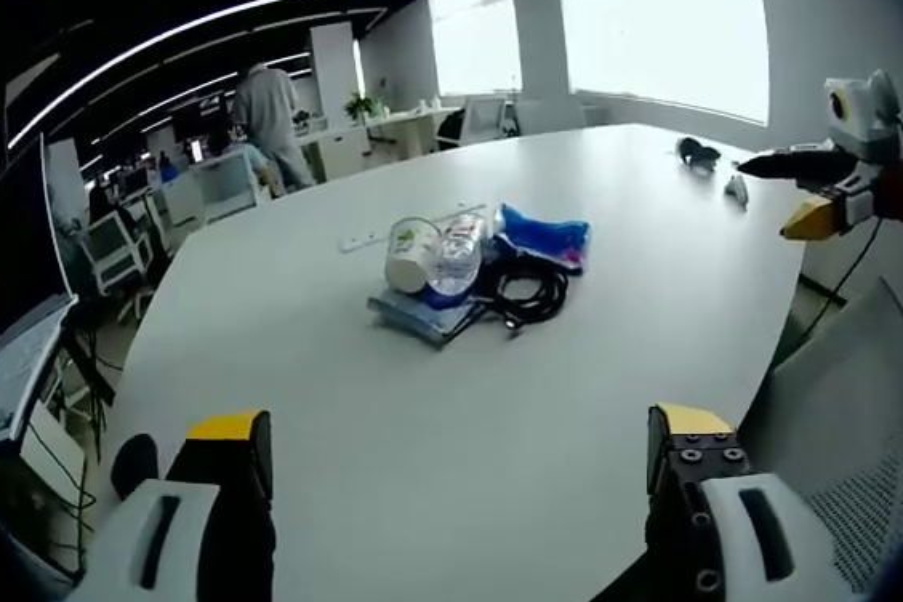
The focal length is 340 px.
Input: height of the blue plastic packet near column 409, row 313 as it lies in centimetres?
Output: Around 3.0 cm
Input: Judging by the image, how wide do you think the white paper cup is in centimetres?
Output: Around 5.7 cm
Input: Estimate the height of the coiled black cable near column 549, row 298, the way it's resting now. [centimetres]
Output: Around 2.0 cm
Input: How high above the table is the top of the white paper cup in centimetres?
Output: Around 7.4 cm
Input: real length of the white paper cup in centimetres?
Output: Around 9.9 cm
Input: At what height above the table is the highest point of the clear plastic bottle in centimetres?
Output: Around 6.4 cm
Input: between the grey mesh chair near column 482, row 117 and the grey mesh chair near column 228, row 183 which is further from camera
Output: The grey mesh chair near column 482, row 117
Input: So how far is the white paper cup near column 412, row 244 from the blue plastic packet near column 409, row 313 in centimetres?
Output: Around 9.1 cm
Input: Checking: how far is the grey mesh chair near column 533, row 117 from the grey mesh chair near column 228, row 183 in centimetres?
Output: Around 203.3 cm
